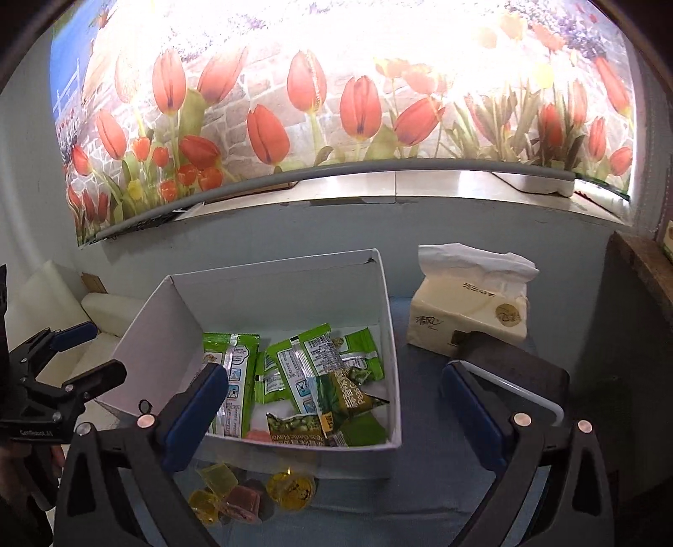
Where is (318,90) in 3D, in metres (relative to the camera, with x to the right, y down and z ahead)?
(-0.019, -0.281, 0.283)

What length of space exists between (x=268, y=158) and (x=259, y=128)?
52 mm

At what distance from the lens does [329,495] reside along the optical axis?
0.189m

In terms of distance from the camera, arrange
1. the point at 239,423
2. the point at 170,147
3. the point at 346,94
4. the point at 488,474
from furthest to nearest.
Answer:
1. the point at 170,147
2. the point at 346,94
3. the point at 239,423
4. the point at 488,474

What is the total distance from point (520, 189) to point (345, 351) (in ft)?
1.391

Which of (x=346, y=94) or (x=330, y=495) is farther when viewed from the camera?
(x=346, y=94)

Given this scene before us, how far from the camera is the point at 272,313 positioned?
1.109 ft

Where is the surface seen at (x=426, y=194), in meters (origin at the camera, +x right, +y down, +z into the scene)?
(0.150, -0.152, 0.368)

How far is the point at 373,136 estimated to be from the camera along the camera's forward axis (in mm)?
323

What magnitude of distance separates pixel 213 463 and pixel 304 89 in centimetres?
48.9

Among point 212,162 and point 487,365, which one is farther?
point 212,162

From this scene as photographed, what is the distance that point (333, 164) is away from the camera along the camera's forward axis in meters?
0.359

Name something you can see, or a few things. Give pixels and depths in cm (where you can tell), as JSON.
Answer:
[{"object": "backlit tulip-and-brick window mural", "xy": [337, 105]}, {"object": "grey-edged ledge", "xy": [379, 181], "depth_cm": 44.1}, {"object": "blue tablecloth", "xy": [421, 484], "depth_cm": 18.3}]

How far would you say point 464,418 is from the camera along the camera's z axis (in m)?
0.080

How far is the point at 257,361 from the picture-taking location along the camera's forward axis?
314 millimetres

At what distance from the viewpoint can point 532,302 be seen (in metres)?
0.418

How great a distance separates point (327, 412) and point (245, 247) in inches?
15.29

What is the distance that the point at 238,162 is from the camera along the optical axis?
36.8cm
